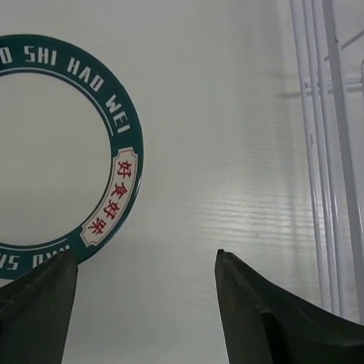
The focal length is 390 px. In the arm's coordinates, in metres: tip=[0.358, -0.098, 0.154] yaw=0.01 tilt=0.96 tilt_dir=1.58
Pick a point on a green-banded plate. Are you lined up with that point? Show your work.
Green-banded plate: at (22, 157)
Going straight down, the gripper lands at: (152, 254)
Gap right in the image ≈ -0.098 m
Gap up in the image ≈ 0.074 m
Image right, in the arm's axes = (cos(yaw), sin(yaw)) = (cos(0.01), sin(0.01)) = (1.000, 0.010)
Image up, in the arm's axes = (-sin(yaw), cos(yaw)) = (-0.010, 1.000)
Move = gap right · image right + gap up · image up = -0.098 · (1.000, 0.010) + 0.074 · (-0.010, 1.000) = (-0.099, 0.073) m
Target = tip + move = (0.358, -0.098) + (-0.099, 0.073) = (0.259, -0.025) m
Length of the move = √((-0.099)² + 0.073²) = 0.123 m
Lined up (within 0.02 m)? 0.123 ≥ 0.02, so no
